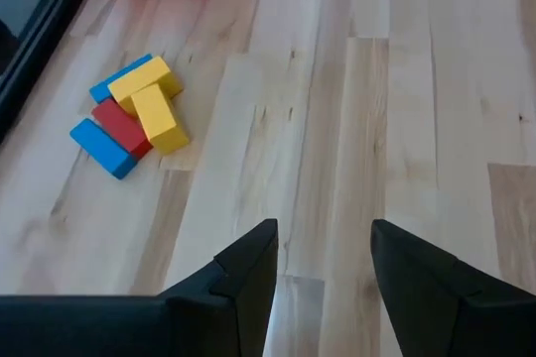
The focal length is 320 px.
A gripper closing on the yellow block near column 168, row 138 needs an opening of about thirty-one millimetres.
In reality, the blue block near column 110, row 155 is twenty-five millimetres wide.
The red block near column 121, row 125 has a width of twenty-seven millimetres.
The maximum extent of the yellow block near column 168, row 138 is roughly sixty-nine millimetres.
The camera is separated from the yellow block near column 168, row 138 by three hundred four millimetres.
